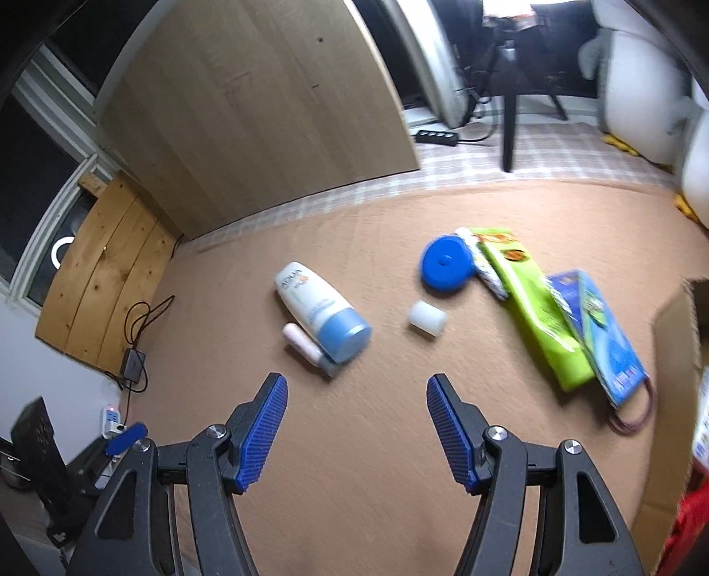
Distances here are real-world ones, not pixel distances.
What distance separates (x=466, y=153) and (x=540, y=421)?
1.032 feet

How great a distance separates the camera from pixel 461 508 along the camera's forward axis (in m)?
0.144

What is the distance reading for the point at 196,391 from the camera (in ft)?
1.040

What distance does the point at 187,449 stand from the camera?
63 millimetres

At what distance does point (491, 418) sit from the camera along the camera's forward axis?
6.55 inches

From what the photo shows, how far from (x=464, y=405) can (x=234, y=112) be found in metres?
0.422

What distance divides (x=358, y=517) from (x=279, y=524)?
0.085 metres

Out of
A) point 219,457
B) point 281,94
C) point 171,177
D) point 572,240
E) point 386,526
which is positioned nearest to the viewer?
point 219,457

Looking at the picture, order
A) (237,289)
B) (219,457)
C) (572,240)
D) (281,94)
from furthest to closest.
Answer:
1. (237,289)
2. (281,94)
3. (572,240)
4. (219,457)

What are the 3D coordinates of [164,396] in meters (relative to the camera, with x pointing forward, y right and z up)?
(0.353, -0.315, -0.145)

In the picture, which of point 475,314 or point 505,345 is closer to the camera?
point 505,345

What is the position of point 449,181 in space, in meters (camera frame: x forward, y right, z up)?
(0.283, 0.108, 0.148)

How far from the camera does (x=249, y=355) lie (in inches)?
11.71

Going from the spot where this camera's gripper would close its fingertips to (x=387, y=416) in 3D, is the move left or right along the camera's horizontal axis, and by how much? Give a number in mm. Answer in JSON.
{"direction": "right", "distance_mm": 24}

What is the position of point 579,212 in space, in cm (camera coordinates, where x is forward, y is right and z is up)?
(19.1, 22.1, 9.4)

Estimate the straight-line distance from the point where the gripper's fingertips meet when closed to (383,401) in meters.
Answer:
0.091

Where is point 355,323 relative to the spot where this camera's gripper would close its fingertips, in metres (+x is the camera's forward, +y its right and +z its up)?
(0.095, -0.002, 0.024)

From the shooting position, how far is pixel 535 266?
18.6cm

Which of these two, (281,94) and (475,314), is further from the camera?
(281,94)

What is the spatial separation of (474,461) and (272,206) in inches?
18.00

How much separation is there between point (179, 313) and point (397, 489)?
457 mm

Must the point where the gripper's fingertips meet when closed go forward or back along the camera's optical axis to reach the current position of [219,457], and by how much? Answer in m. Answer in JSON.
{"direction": "back", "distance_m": 0.063}

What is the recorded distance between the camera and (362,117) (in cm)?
27.0

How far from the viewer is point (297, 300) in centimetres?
26.2

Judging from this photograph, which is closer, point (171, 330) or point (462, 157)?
point (462, 157)

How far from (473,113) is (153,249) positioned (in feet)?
2.403

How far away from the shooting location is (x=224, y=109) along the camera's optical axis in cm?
27.9
